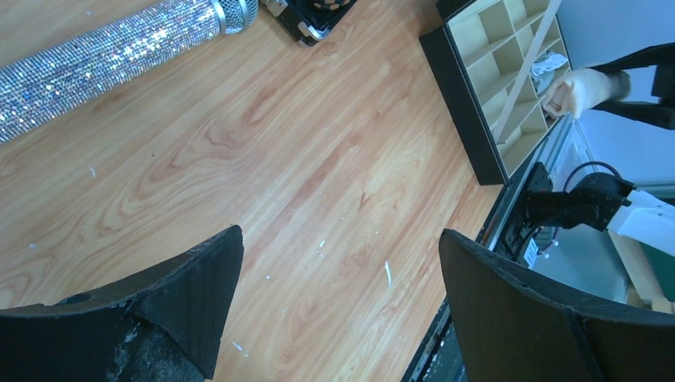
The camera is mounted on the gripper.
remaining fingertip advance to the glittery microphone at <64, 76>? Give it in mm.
That'd be 123 millimetres.
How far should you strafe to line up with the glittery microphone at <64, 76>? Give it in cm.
From here, 18.6 centimetres to the left.
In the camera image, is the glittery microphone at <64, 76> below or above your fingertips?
The glittery microphone at <64, 76> appears above the fingertips in the camera image.
